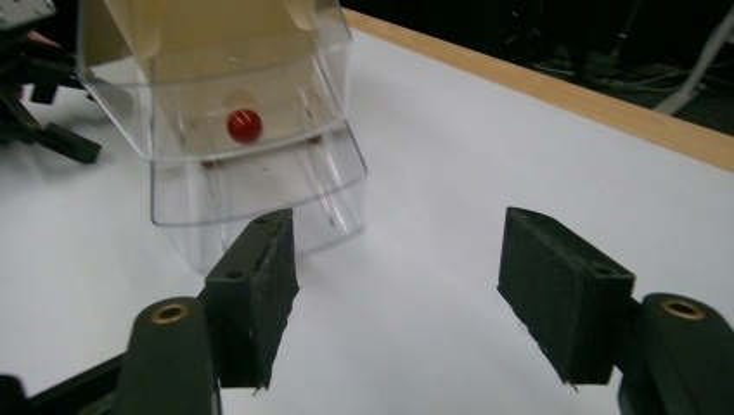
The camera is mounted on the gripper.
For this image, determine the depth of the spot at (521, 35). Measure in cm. The spot at (521, 35) sits about 160.5 cm away.
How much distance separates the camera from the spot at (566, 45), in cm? It's about 159.7 cm away.
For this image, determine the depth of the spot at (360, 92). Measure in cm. 41.3 cm.
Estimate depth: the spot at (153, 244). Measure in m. 0.268 m from the camera.
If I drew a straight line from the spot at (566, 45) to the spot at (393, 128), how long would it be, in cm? They're about 161.3 cm apart.
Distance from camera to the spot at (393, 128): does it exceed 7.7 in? Yes.
